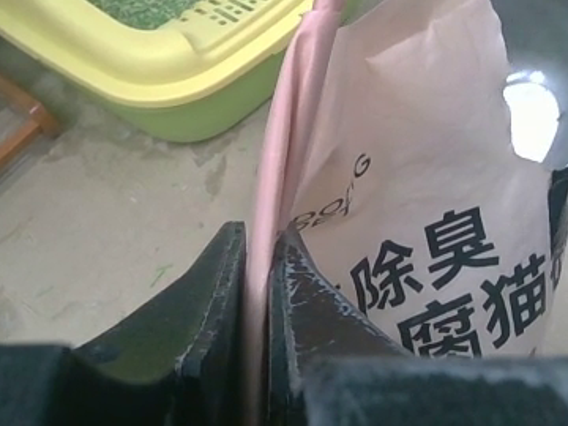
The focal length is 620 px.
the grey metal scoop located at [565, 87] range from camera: 0.225 m
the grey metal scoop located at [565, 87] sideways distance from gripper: 0.110 m right
